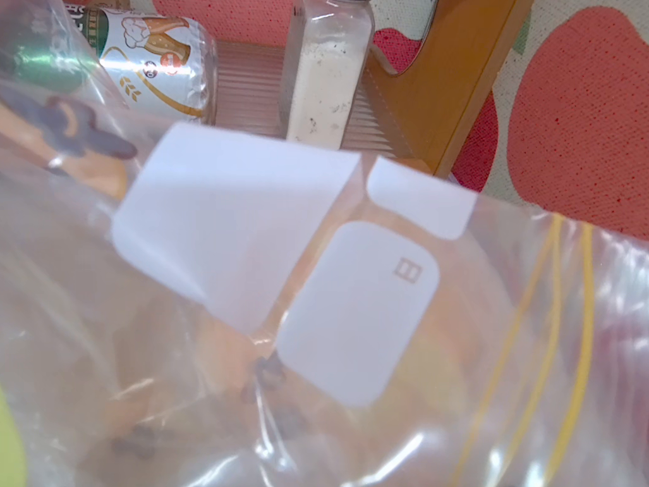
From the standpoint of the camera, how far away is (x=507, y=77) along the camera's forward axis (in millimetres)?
417

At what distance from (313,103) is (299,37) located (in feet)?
0.12

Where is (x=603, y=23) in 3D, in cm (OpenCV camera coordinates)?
(19.3, -14.3, 33.3)

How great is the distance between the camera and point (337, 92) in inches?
10.80

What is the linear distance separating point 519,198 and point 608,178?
0.254 feet

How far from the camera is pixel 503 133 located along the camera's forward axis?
0.42 m

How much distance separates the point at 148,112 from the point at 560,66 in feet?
1.04

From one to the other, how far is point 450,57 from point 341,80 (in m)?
0.09

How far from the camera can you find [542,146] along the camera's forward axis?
0.38 m

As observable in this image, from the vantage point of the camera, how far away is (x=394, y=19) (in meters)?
0.47

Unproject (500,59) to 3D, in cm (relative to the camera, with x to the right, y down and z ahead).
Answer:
(10.2, -10.1, 27.3)

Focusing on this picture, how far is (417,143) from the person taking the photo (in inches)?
13.66

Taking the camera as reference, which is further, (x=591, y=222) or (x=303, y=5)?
(x=591, y=222)

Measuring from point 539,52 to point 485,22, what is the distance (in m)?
0.14

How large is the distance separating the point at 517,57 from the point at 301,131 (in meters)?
0.23

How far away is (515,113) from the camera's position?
1.331 ft

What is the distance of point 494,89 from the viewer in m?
0.43

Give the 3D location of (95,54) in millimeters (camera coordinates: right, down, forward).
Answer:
(-121, -92, 217)

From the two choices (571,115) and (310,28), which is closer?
(310,28)

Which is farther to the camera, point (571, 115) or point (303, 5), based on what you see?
point (571, 115)

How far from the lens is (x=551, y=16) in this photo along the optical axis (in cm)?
37.6
